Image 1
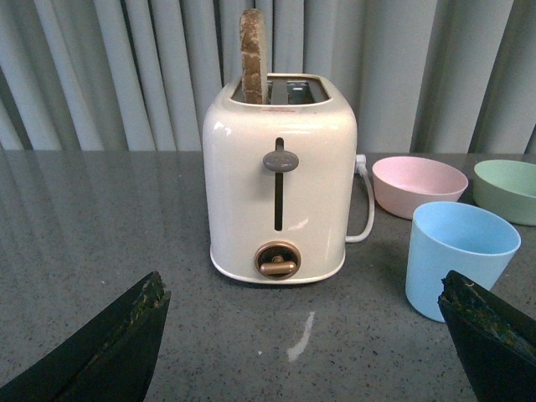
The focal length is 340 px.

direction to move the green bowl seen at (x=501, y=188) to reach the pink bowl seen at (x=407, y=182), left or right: left
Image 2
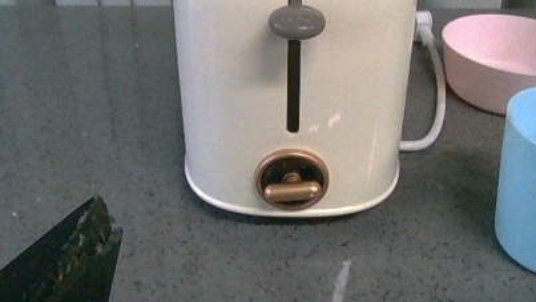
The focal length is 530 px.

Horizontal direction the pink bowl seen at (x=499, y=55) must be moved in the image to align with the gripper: left.
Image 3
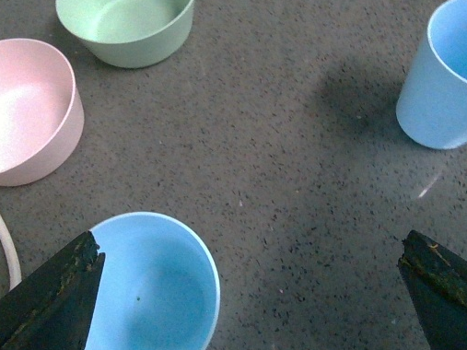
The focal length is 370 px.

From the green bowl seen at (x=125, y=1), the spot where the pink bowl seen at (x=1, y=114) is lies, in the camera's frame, 9 cm left, 12 cm down and 5 cm back.
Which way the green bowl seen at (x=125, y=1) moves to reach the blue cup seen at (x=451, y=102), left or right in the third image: right.
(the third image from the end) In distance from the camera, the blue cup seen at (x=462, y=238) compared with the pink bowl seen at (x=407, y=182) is closer.
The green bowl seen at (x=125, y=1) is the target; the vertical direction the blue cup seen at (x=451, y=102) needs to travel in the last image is up.
